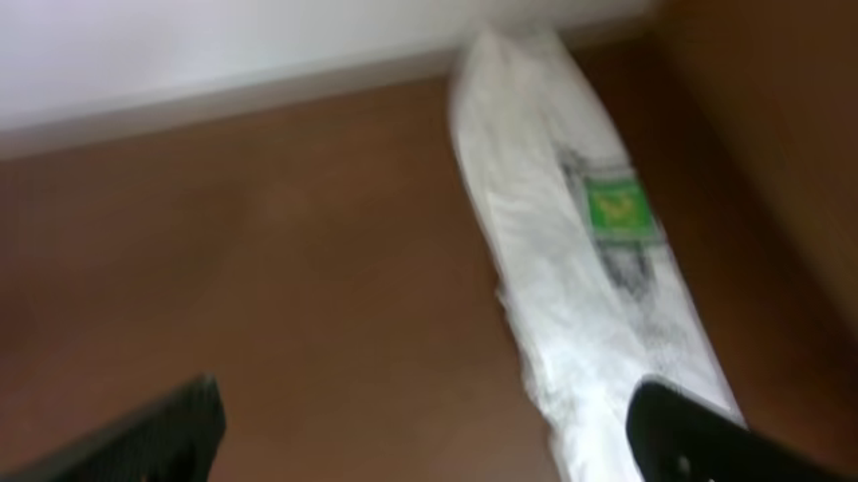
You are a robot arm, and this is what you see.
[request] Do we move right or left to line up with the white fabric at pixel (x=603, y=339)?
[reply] right
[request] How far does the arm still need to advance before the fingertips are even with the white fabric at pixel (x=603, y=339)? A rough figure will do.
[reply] roughly 22 centimeters
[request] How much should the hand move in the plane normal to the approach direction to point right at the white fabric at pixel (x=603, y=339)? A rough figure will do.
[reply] 15 centimeters to the right and 15 centimeters down
